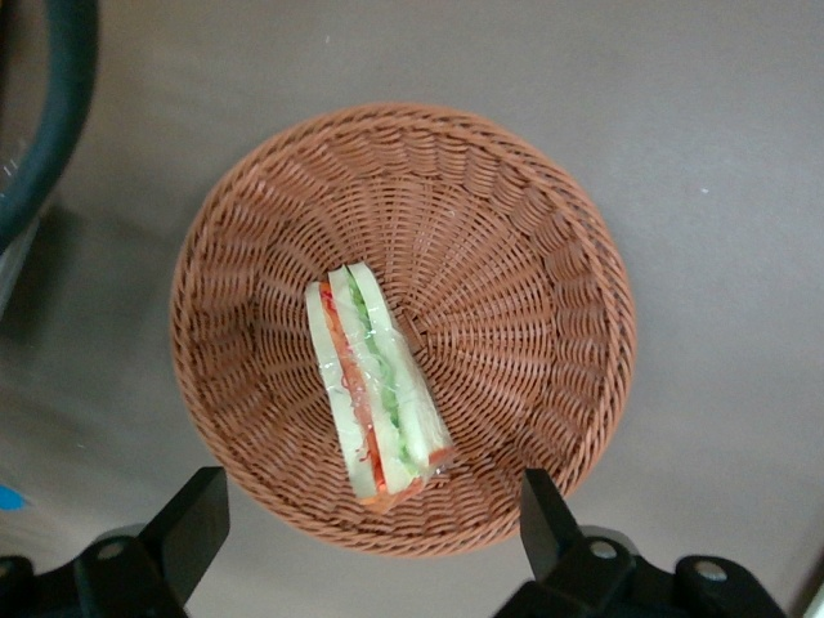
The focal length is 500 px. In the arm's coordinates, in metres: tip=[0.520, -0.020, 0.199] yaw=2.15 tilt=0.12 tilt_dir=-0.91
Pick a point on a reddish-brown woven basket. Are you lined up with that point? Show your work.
Reddish-brown woven basket: pixel (515, 258)
Where the gripper would land: (421, 363)
Gap right in the image ≈ 0.059 m
Gap up in the image ≈ 0.058 m
Image right, in the arm's axes = (cos(yaw), sin(yaw)) = (cos(2.15), sin(2.15)) = (-0.547, 0.837)
Image up, in the arm's axes = (-sin(yaw), cos(yaw)) = (-0.837, -0.547)
Move = gap right * image right + gap up * image up = 0.059 * (-0.547, 0.837) + 0.058 * (-0.837, -0.547) = (-0.081, 0.018) m
Goal = tip + move = (0.520, -0.020) + (-0.081, 0.018) = (0.439, -0.002) m
Length of the move = sqrt((-0.081)^2 + 0.018^2) = 0.083 m
Lined up (within 0.02 m)? 0.083 >= 0.02, so no
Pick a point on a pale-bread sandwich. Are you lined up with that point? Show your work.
Pale-bread sandwich: pixel (375, 388)
Where the gripper would land: (421, 363)
Gap right in the image ≈ -0.022 m
Gap up in the image ≈ -0.007 m
Image right, in the arm's axes = (cos(yaw), sin(yaw)) = (cos(2.15), sin(2.15)) = (-0.547, 0.837)
Image up, in the arm's axes = (-sin(yaw), cos(yaw)) = (-0.837, -0.547)
Move = gap right * image right + gap up * image up = -0.022 * (-0.547, 0.837) + (-0.007) * (-0.837, -0.547) = (0.018, -0.015) m
Goal = tip + move = (0.520, -0.020) + (0.018, -0.015) = (0.538, -0.035) m
Length of the move = sqrt(0.018^2 + (-0.015)^2) = 0.023 m
Lined up (within 0.02 m)? 0.023 >= 0.02, so no
